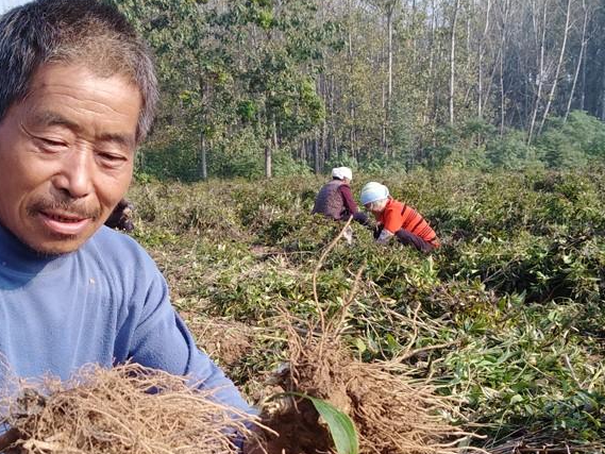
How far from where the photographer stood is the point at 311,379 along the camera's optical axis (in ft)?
5.45

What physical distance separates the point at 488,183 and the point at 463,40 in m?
22.6

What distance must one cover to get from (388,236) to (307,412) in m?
5.53

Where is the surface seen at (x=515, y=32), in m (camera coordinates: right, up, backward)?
(9.08, 8.36, -40.14)

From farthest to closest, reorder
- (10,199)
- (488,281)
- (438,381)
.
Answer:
(488,281)
(438,381)
(10,199)

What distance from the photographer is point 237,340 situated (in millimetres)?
4372

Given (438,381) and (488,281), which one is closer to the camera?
(438,381)

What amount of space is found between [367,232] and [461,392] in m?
3.22

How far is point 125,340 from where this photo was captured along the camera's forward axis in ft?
6.20

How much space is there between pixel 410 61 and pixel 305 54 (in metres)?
9.22

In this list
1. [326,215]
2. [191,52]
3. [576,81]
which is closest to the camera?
[326,215]

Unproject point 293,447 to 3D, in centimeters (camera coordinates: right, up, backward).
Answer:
(-2, -42, -166)

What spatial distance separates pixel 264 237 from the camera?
928 centimetres

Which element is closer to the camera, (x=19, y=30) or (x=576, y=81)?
(x=19, y=30)

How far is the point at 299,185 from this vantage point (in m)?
15.8

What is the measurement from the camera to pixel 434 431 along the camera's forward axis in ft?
6.06

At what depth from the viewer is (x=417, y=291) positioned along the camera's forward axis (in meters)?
5.03

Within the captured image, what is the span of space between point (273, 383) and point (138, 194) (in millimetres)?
11410

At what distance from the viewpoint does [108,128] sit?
1644 millimetres

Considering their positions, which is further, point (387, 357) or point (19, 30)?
point (387, 357)

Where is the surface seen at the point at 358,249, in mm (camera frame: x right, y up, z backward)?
(381, -158, -6206)

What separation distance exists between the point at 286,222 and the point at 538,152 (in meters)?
18.7

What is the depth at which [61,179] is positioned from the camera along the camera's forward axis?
5.27 ft
